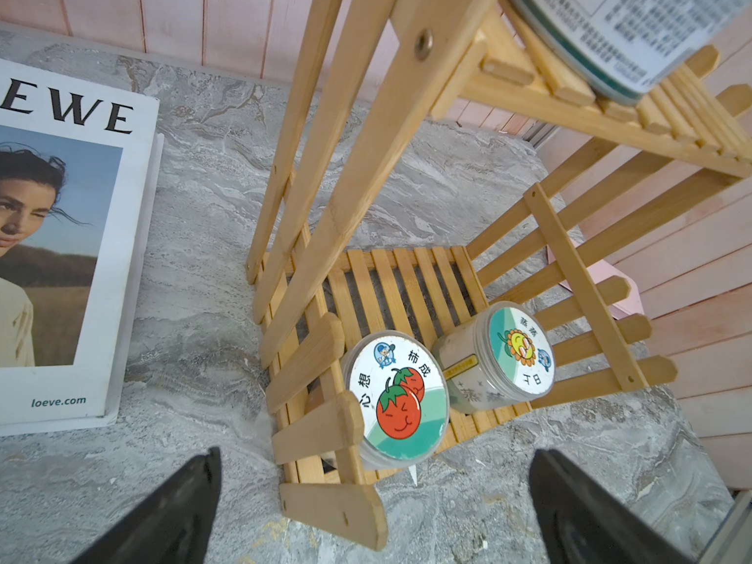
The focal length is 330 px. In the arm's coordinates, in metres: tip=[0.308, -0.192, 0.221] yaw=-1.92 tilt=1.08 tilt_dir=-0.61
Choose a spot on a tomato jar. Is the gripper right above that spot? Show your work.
Tomato jar: at (395, 380)
Spot straight below the gripper: (261, 483)
Offset right in the picture ≈ 0.061 m
Offset up in the picture ≈ 0.053 m
Picture right, in the arm's axes = (cos(yaw), sin(yaw)) = (cos(-1.92), sin(-1.92)) = (-0.342, -0.940)
Picture up, in the arm's axes = (-sin(yaw), cos(yaw)) = (0.940, -0.342)
Move = offset right * picture right + offset up * picture up = 0.061 * (-0.342, -0.940) + 0.053 * (0.940, -0.342) = (0.029, -0.075) m
Goal = tip + move = (0.308, -0.192) + (0.029, -0.075) = (0.337, -0.267) m
Distance to move = sqrt(0.029^2 + (-0.075)^2) = 0.080 m
Lined up (within 0.02 m)? 0.080 >= 0.02, so no
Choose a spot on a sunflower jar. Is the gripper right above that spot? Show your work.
Sunflower jar: at (493, 356)
Spot straight below the gripper: (261, 483)
Offset right in the picture ≈ 0.155 m
Offset up in the picture ≈ 0.083 m
Picture right, in the arm's axes = (cos(yaw), sin(yaw)) = (cos(-1.92), sin(-1.92)) = (-0.342, -0.940)
Picture up, in the arm's axes = (-sin(yaw), cos(yaw)) = (0.940, -0.342)
Move = offset right * picture right + offset up * picture up = 0.155 * (-0.342, -0.940) + 0.083 * (0.940, -0.342) = (0.025, -0.174) m
Goal = tip + move = (0.308, -0.192) + (0.025, -0.174) = (0.333, -0.366) m
Distance to move = sqrt(0.025^2 + (-0.174)^2) = 0.176 m
Lined up (within 0.02 m)? 0.176 >= 0.02, so no
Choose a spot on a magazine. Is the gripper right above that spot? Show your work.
Magazine: at (38, 147)
Spot straight below the gripper: (261, 483)
Offset right in the picture ≈ -0.208 m
Offset up in the picture ≈ 0.205 m
Picture right, in the arm's axes = (cos(yaw), sin(yaw)) = (cos(-1.92), sin(-1.92)) = (-0.342, -0.940)
Picture up, in the arm's axes = (-sin(yaw), cos(yaw)) = (0.940, -0.342)
Move = offset right * picture right + offset up * picture up = -0.208 * (-0.342, -0.940) + 0.205 * (0.940, -0.342) = (0.264, 0.125) m
Goal = tip + move = (0.308, -0.192) + (0.264, 0.125) = (0.572, -0.067) m
Distance to move = sqrt(0.264^2 + 0.125^2) = 0.292 m
Lined up (within 0.02 m)? 0.292 >= 0.02, so no
